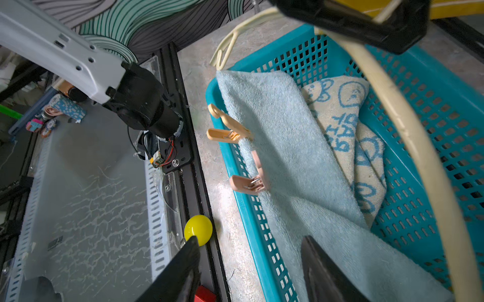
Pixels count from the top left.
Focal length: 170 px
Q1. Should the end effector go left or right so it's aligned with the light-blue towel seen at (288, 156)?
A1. right

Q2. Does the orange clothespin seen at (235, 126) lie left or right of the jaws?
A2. left

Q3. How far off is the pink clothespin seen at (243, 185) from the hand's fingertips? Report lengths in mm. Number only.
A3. 68

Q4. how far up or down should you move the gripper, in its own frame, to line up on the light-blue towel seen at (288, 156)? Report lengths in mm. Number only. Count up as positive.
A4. -25

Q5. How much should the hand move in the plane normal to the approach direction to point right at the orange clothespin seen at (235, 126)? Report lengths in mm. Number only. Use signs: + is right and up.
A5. [-13, 29]

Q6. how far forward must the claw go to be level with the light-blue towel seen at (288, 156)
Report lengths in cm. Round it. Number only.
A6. 14

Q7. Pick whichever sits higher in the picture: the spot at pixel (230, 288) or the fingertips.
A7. the fingertips

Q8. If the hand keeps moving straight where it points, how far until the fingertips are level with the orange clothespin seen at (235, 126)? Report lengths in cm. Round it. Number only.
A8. 10

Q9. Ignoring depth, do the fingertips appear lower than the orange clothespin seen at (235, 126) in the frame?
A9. yes

